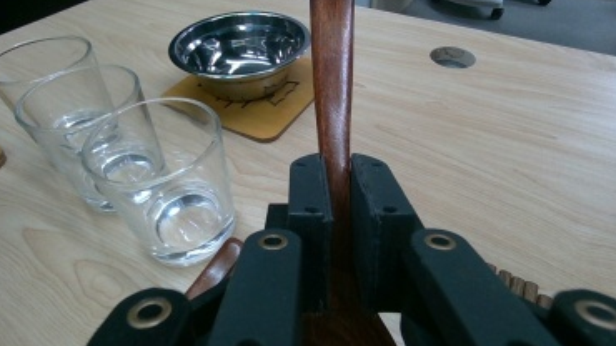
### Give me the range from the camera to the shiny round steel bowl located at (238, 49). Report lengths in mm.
388 mm

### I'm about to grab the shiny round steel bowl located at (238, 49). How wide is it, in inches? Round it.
5 in

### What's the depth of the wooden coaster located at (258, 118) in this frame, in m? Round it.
0.33 m

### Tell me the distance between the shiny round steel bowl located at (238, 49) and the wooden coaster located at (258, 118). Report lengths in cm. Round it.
10 cm

